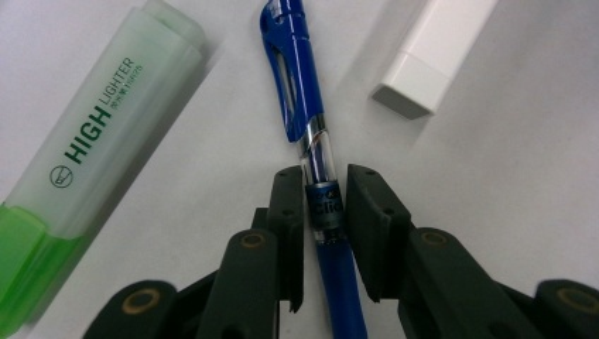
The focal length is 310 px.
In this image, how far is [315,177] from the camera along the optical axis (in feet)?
0.298

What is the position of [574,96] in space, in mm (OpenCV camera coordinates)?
(104, -28, 115)

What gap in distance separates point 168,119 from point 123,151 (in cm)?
1.9

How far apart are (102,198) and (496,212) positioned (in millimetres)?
139

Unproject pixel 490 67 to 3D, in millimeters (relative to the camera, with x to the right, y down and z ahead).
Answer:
(72, -38, 114)

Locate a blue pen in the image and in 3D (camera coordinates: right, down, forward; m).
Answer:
(301, 78), at (0.001, -0.027, 0.091)

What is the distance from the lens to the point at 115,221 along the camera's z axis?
10.8 centimetres

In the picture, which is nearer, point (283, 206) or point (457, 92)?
point (283, 206)

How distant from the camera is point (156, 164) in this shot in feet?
0.359

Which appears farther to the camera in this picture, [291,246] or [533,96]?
[533,96]

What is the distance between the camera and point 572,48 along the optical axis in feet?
0.378

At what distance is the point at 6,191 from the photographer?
0.352 feet

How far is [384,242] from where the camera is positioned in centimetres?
6.9

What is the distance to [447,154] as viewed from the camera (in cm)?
11.3

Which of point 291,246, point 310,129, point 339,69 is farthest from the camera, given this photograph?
point 339,69

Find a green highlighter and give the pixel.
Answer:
[106, 154]

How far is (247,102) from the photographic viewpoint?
0.364 ft

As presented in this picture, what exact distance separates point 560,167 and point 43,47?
19.4 cm

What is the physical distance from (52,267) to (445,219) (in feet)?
0.447
